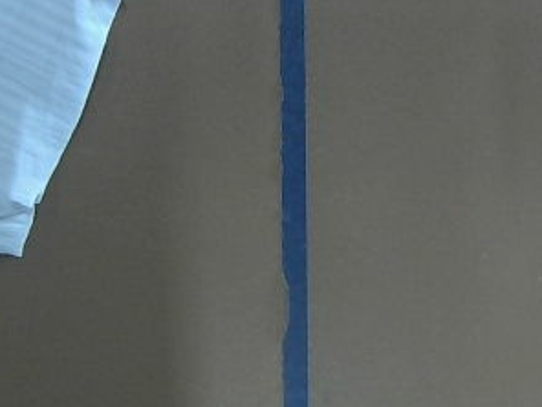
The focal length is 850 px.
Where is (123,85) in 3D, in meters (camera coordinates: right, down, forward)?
(-0.056, -0.045, 0.331)

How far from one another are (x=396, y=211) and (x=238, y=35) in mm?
90

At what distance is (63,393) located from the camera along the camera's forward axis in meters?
0.337

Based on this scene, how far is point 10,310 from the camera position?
1.108 feet

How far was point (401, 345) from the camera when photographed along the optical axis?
1.077 ft

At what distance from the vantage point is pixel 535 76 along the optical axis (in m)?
0.319

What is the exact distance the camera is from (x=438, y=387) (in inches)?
12.93

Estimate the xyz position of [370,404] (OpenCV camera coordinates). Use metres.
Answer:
(0.039, 0.079, 0.330)

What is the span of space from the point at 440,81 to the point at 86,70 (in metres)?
0.134

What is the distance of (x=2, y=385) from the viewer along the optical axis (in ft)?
1.112

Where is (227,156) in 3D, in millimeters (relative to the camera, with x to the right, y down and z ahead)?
(-16, -18, 329)

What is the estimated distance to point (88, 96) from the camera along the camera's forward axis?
33.1 centimetres

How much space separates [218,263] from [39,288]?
0.069 meters

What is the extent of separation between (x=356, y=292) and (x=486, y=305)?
5.1 centimetres

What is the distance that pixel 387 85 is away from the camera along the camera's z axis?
32.3 cm

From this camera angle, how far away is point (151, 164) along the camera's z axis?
33.1 cm

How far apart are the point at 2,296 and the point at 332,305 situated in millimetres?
126

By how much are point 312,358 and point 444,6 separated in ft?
0.478
